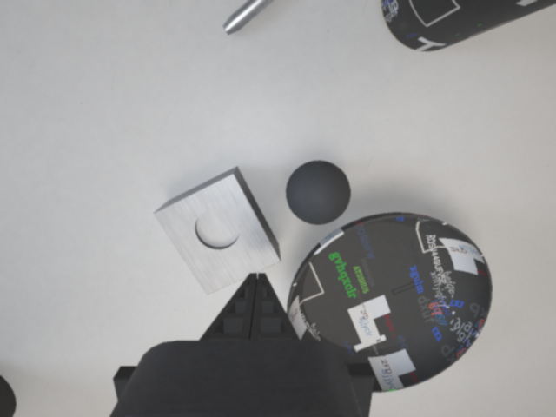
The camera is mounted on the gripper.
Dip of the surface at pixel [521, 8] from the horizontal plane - 90°
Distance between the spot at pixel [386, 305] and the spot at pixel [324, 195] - 0.13 metres
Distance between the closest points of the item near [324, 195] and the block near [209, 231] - 0.02 metres
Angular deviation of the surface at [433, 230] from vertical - 37°
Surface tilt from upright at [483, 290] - 9°
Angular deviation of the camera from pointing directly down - 17°
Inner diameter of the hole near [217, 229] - 0.03 metres
